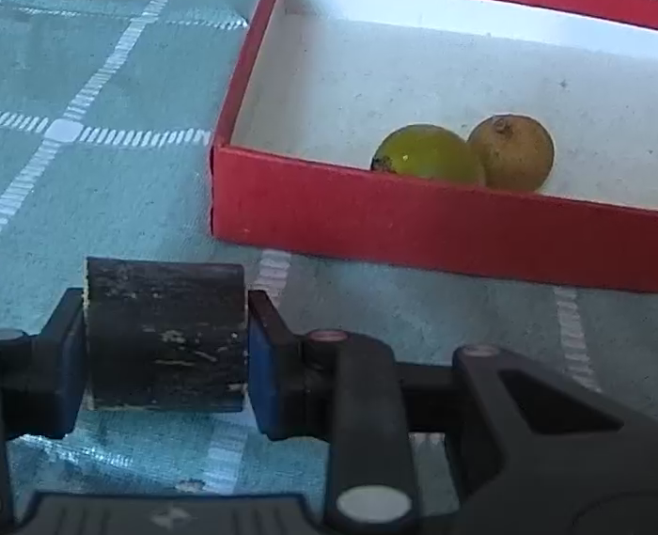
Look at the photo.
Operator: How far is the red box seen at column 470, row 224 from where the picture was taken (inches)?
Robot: 7.6 inches.
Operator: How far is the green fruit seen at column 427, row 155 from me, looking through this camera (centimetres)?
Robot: 19.7 centimetres.
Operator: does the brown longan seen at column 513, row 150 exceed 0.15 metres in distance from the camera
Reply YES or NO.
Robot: YES.
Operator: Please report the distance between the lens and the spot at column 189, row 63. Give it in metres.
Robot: 0.291 metres.
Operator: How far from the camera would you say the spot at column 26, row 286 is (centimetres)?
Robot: 18.4 centimetres.
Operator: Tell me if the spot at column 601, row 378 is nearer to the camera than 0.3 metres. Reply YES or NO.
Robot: YES.
